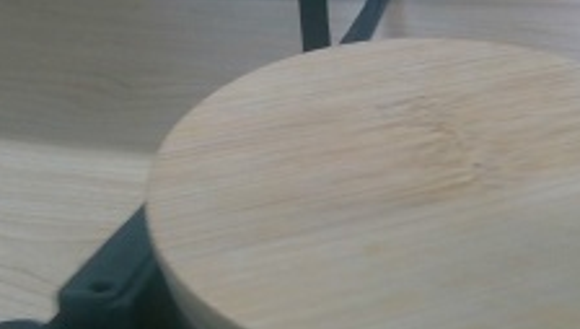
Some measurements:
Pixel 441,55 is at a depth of 83 mm.
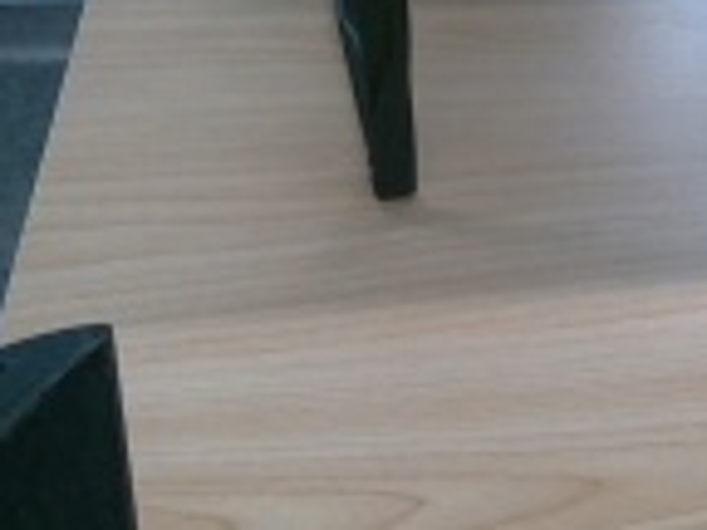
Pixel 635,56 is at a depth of 418 mm.
